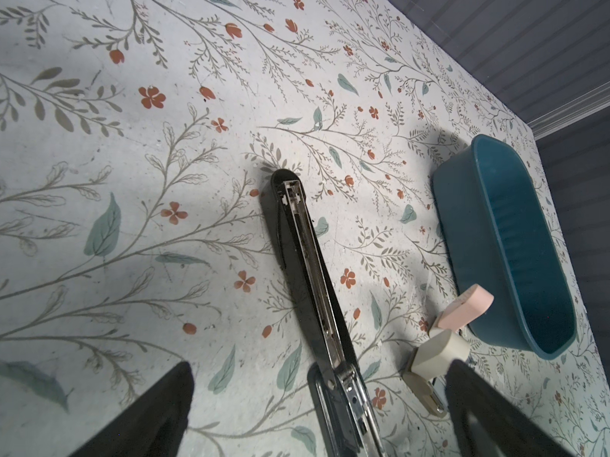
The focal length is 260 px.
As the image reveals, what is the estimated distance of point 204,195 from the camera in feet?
0.609

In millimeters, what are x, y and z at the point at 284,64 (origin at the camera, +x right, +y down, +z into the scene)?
(-20, -154, 258)

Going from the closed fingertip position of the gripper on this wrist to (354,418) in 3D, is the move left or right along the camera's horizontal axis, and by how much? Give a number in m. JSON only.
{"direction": "right", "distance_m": 0.029}

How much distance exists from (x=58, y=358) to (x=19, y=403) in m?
0.019

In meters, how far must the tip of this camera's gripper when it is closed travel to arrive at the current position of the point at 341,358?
0.092

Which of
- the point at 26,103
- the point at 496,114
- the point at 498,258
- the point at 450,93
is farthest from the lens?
the point at 496,114

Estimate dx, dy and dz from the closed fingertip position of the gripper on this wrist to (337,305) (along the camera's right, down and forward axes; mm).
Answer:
(19, 2, 92)

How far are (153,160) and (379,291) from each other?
8.26 inches

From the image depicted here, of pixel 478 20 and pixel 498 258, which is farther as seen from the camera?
pixel 478 20

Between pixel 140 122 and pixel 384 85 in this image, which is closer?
pixel 140 122

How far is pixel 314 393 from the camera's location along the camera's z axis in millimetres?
187

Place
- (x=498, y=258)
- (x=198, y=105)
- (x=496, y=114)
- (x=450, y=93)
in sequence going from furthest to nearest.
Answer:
(x=496, y=114)
(x=450, y=93)
(x=498, y=258)
(x=198, y=105)

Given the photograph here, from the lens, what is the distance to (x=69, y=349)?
13.3 centimetres

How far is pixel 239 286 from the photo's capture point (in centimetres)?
18.1

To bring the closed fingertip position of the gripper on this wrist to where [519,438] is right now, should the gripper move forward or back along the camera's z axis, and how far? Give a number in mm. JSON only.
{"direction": "back", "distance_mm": 35}

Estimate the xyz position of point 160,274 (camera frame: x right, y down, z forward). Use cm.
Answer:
(-8.7, 2.6, 16.0)

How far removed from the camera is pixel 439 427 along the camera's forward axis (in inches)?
9.32

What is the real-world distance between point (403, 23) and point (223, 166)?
1.378 feet

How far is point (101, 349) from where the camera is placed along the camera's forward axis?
0.139 m

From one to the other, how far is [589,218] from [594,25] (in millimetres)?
389

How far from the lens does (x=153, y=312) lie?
154mm

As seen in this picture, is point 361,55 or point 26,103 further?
point 361,55

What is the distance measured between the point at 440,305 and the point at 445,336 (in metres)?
0.110

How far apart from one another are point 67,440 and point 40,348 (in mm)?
42

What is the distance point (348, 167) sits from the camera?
0.266 m

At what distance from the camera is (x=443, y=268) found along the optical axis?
305 mm

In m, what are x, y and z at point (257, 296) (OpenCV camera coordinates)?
(-0.033, 0.046, 0.185)
